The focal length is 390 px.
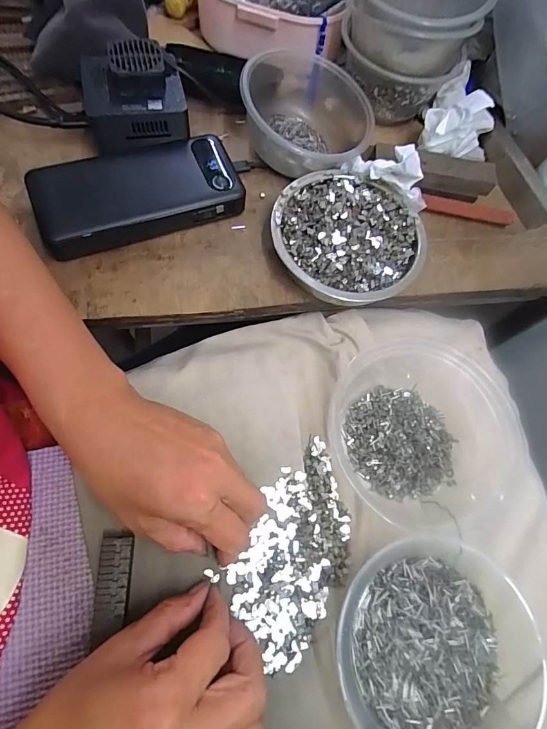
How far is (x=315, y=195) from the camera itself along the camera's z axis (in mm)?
324

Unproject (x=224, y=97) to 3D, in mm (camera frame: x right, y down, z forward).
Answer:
(-46, -249, 363)

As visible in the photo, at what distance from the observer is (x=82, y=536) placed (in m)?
0.258

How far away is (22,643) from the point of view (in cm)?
23.3

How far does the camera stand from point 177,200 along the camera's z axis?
1.000ft

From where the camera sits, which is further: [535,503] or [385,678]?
[535,503]

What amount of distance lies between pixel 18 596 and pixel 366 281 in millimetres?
316

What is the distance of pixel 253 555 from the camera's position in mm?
263

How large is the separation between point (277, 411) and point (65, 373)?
0.152 meters

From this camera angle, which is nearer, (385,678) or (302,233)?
(385,678)

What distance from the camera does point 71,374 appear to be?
0.711 ft

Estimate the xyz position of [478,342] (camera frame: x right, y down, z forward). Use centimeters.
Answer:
(19.1, -2.1, 36.5)

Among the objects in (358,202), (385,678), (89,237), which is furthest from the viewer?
(358,202)

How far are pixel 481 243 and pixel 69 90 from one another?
0.400m

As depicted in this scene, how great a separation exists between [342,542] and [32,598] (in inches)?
7.96

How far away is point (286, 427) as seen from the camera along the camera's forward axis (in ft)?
0.993

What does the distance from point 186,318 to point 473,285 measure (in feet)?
0.803

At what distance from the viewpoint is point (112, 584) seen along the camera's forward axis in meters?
0.242

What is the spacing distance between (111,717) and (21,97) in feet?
1.486

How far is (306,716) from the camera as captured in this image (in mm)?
233

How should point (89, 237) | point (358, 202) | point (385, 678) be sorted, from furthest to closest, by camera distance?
1. point (358, 202)
2. point (89, 237)
3. point (385, 678)

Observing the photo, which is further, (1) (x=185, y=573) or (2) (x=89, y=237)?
(2) (x=89, y=237)

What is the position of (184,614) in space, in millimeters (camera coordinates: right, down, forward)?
(-52, 145, 226)
